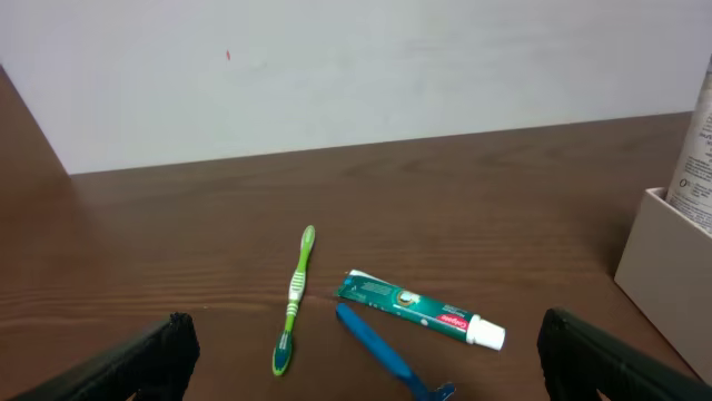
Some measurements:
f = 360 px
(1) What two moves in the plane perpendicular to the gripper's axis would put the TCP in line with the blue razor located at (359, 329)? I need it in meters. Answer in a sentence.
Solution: To center the blue razor located at (359, 329) on the tool axis, the gripper moves 0.001 meters right and 0.139 meters down.
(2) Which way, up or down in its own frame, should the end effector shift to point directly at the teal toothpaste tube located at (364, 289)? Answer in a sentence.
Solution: For pointing at the teal toothpaste tube located at (364, 289), the required vertical shift in the gripper frame is down.
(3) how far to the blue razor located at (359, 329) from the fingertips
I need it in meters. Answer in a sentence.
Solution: From the end effector fingertips to the blue razor located at (359, 329) it is 0.195 meters.
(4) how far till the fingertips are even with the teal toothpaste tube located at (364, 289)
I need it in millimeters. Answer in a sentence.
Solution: Counting only the direction the gripper points, the teal toothpaste tube located at (364, 289) is ahead of the jaw tips by 180 millimeters.
